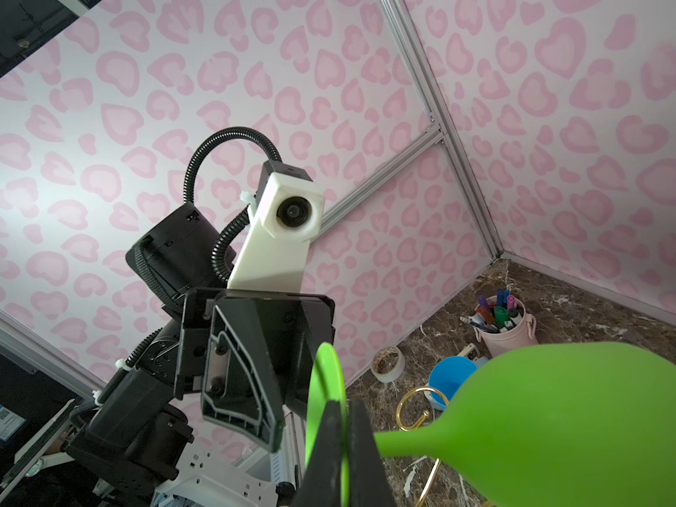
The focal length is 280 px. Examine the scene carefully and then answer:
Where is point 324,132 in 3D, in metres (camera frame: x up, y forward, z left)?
(0.265, 0.665, 0.030)

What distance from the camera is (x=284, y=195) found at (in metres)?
0.169

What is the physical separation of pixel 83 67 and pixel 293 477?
90.5 centimetres

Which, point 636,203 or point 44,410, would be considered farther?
point 44,410

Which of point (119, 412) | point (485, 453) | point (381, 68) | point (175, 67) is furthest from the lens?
point (381, 68)

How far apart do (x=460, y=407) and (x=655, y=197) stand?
529 millimetres

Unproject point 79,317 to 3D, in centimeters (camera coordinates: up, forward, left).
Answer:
(-13.4, 64.2, 58.0)

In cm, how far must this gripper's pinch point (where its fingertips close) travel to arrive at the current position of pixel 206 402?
10.4

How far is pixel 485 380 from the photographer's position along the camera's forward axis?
0.129 metres

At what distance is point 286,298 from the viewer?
0.188m

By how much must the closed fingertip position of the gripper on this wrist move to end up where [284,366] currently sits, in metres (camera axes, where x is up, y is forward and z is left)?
(-0.021, 0.099, 0.039)

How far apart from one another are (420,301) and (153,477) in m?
0.712

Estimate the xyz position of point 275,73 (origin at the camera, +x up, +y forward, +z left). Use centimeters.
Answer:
(35.8, 60.9, 13.3)

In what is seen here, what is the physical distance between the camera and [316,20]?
0.599 m

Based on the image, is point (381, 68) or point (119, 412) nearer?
point (119, 412)

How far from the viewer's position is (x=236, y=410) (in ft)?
0.473

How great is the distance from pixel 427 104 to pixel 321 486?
77.3 cm

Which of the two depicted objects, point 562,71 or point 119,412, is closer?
point 119,412

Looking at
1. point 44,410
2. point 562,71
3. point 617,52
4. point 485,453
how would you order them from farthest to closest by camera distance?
1. point 44,410
2. point 562,71
3. point 617,52
4. point 485,453

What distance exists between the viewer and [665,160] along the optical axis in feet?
1.250

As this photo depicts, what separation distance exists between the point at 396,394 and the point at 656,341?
48.5 cm

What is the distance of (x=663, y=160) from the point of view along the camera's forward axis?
38.2 centimetres

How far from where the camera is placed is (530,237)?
709mm

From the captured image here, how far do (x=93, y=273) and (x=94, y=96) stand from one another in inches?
13.25

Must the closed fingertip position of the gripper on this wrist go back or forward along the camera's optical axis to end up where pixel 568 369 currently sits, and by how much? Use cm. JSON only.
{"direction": "forward", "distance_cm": 2.8}

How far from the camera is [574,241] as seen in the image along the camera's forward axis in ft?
1.951

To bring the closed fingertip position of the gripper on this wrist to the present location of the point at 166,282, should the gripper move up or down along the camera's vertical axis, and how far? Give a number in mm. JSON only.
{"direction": "up", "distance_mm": 29}
